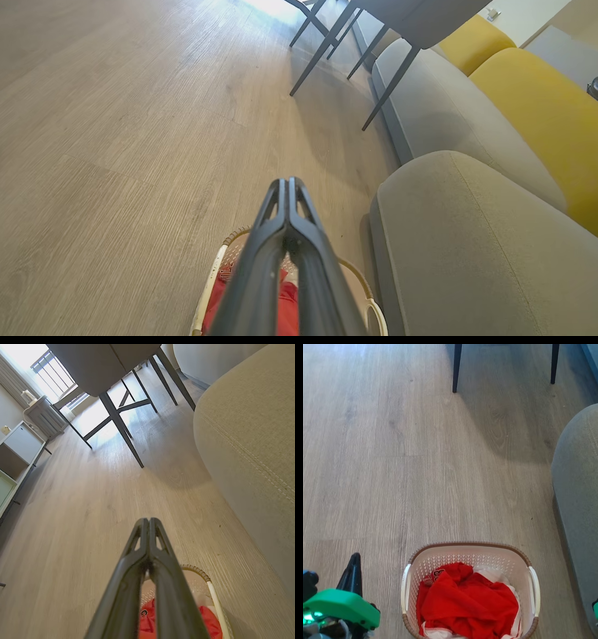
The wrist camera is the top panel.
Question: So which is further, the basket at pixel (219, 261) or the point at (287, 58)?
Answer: point at (287, 58)

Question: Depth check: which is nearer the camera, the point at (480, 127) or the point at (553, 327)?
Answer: point at (553, 327)

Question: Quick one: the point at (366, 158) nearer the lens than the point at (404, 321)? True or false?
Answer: false

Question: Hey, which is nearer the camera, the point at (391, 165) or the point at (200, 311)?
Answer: point at (200, 311)

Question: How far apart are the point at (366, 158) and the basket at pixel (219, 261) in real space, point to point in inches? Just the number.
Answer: 32.6

